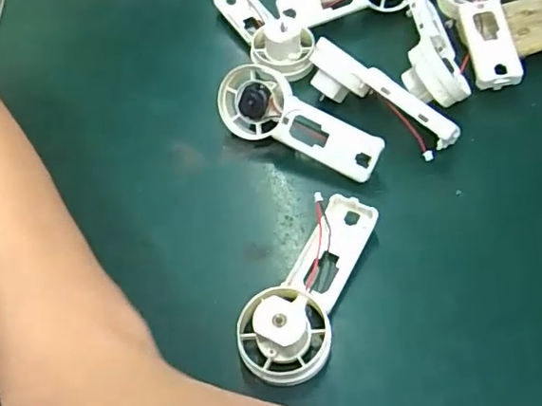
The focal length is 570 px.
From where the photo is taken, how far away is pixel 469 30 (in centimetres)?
33.2

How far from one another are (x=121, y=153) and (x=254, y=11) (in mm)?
140

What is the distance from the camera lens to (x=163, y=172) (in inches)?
12.07

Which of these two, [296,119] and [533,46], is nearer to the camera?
[296,119]

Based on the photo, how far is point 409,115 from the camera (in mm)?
295

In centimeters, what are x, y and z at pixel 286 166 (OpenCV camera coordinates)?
(0.8, -2.0, 30.9)

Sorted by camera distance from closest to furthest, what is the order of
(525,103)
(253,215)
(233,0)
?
(253,215) < (525,103) < (233,0)

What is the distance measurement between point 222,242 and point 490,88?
0.563ft

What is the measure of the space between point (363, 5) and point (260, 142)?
0.124m

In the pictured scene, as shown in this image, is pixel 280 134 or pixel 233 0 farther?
pixel 233 0

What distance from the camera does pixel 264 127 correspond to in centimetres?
31.2

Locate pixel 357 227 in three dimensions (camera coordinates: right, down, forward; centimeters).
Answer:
(4.1, 1.2, 27.2)

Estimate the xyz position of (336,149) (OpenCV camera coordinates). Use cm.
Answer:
(3.3, -2.7, 29.0)

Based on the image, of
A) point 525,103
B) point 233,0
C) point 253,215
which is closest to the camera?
point 253,215

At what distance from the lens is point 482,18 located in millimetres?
343

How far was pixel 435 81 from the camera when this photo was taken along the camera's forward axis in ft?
0.977

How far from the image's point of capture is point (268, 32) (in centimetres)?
33.9

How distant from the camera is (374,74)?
29.8 centimetres

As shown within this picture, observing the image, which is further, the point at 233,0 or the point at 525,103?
the point at 233,0

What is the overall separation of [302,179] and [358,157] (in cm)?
3.3

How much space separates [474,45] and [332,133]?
107mm

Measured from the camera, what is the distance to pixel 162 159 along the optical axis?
12.25 inches
